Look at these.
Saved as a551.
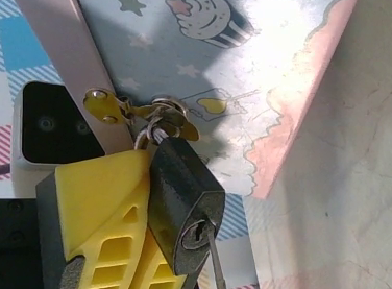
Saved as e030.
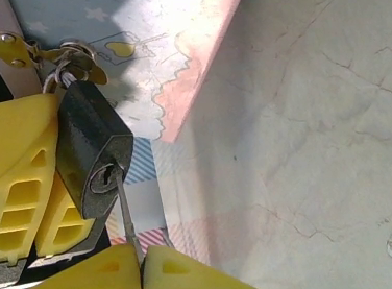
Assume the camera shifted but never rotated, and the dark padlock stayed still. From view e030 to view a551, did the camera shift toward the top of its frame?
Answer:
Yes.
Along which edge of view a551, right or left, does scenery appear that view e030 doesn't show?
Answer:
Left.
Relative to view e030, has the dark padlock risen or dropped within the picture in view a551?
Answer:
Dropped.
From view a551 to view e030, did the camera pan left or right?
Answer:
Right.
